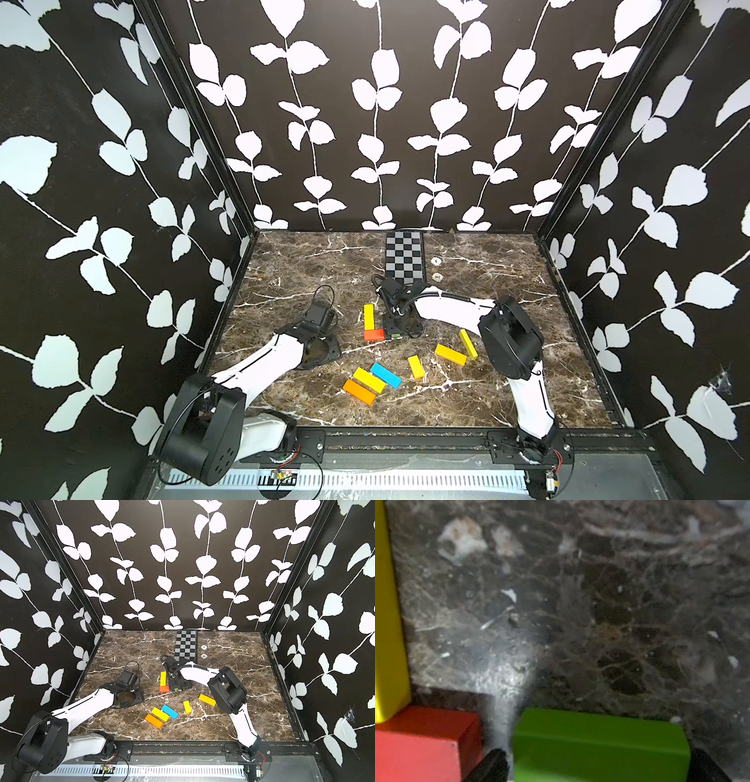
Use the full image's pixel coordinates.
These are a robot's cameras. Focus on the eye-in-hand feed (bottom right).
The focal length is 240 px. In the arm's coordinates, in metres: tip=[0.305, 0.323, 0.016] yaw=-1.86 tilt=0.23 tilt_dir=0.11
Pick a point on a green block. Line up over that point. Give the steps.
Green block: at (600, 757)
Spot straight below the gripper: (596, 756)
Gap right in the picture ≈ 0.002 m
Gap up in the picture ≈ 0.011 m
Picture right, in the arm's axes = (cos(yaw), sin(yaw)) = (cos(-1.86), sin(-1.86)) = (-0.285, -0.958)
Picture up, in the arm's axes = (-sin(yaw), cos(yaw)) = (0.958, -0.285)
Move = gap right × picture right + gap up × picture up = 0.002 × (-0.285, -0.958) + 0.011 × (0.958, -0.285) = (0.010, -0.005) m
New position = tip + move = (0.305, 0.323) + (0.010, -0.005) = (0.315, 0.318) m
Distance to move = √(0.010² + (-0.005)²) = 0.011 m
Lined up before moving (within 0.02 m)? 0.011 < 0.02, so yes
